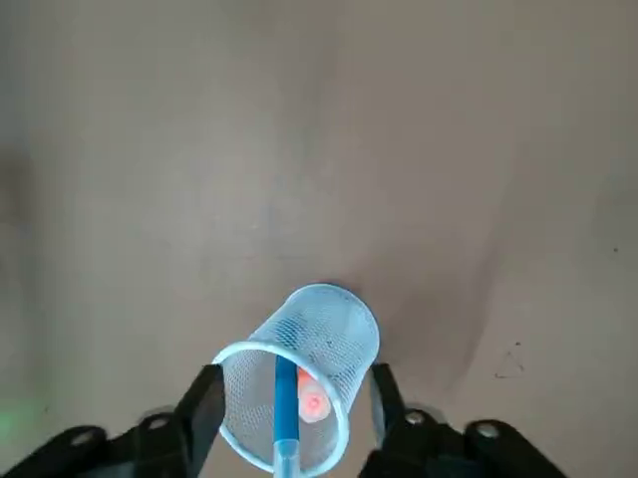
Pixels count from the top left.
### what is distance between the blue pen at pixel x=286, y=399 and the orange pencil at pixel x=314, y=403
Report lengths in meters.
That's roughly 0.020m.

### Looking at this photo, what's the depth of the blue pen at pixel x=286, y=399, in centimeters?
The camera is 22.5cm from the blue pen at pixel x=286, y=399.

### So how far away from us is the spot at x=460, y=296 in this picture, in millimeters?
It's 259mm away.

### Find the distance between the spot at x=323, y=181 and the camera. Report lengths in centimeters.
About 27.2cm.

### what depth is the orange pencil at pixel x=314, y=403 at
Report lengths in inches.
Roughly 9.2in from the viewpoint.

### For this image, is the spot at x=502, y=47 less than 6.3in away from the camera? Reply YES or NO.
NO

